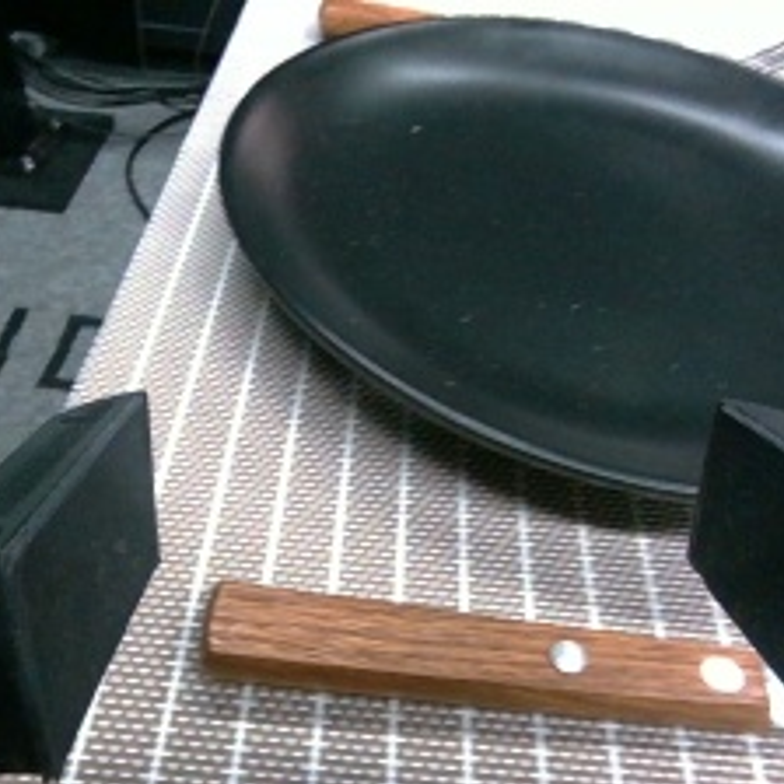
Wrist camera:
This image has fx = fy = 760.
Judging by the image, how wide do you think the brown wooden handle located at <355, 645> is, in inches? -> 0.5 in
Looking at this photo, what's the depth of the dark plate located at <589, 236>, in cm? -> 22.2 cm
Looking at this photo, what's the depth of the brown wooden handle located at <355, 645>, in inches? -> 4.9 in
